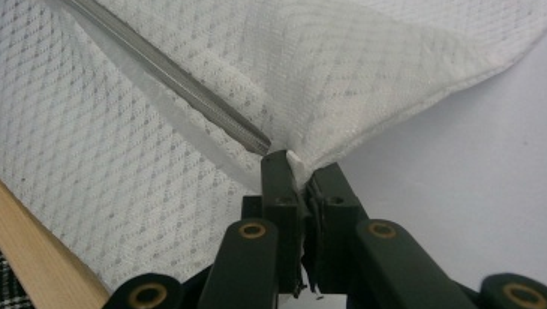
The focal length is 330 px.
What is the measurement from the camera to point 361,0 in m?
0.208

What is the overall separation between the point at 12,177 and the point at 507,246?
243 mm

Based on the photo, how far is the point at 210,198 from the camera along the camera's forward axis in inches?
5.19

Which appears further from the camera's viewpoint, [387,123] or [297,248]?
[387,123]

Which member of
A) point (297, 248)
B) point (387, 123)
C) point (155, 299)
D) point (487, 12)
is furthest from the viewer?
point (487, 12)

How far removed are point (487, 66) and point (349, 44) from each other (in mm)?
81

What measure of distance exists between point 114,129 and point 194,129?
4.6 centimetres

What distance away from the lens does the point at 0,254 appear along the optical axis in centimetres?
21.1

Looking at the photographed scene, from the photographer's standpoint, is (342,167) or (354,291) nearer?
(354,291)

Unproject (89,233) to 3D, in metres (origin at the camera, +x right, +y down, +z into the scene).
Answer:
(-0.085, 0.036, 0.147)

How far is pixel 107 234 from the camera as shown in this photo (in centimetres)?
14.1

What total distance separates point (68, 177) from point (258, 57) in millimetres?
111

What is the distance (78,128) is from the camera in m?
0.166

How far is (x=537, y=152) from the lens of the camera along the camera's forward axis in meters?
0.158

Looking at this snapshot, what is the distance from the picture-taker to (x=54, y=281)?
15.5cm

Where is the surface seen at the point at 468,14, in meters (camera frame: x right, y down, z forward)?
(0.116, -0.083, 0.196)

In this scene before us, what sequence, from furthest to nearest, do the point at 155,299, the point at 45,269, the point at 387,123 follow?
1. the point at 45,269
2. the point at 387,123
3. the point at 155,299

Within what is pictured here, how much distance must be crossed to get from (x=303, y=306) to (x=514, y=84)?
6.27 inches

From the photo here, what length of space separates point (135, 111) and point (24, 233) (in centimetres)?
8.9

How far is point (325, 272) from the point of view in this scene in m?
0.077

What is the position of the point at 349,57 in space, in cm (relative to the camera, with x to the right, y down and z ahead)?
(3.2, -4.1, 14.0)

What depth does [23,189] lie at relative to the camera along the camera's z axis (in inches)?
6.57

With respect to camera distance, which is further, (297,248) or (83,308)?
(83,308)
